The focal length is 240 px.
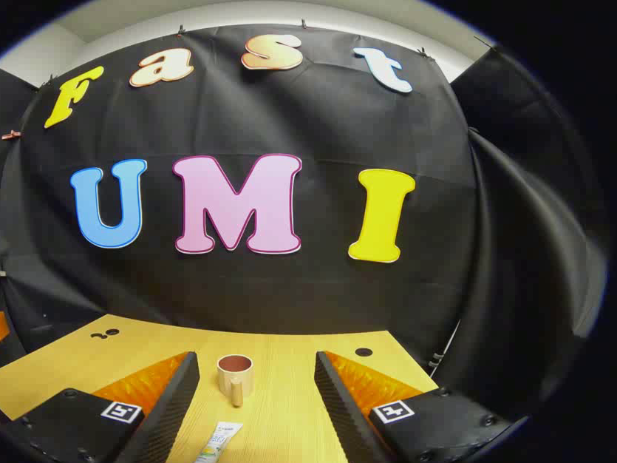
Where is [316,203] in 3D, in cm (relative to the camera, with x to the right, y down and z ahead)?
(2.5, -9.0, 66.6)

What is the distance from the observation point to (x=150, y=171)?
57.8 cm

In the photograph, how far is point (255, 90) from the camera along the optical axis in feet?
1.933

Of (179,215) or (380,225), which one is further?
(380,225)

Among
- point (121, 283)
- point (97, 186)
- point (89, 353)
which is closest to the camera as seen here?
point (89, 353)

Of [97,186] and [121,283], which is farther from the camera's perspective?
[121,283]

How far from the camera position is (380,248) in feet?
2.317

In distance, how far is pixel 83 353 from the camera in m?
0.368

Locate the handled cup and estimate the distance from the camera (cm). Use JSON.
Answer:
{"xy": [234, 376], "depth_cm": 37.0}

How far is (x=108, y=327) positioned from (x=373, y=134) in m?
1.187

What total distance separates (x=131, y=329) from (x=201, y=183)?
65.4cm

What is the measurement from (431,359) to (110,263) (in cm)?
135.2

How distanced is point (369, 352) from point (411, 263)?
338 millimetres

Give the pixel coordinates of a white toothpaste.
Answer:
(217,446)

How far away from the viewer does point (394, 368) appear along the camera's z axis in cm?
52.0

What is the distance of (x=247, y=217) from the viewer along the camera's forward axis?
64.0 centimetres

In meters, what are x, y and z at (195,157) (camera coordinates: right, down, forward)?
(-0.308, -0.245, 0.592)

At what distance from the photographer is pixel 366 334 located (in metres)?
0.746

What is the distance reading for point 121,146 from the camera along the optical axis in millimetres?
534
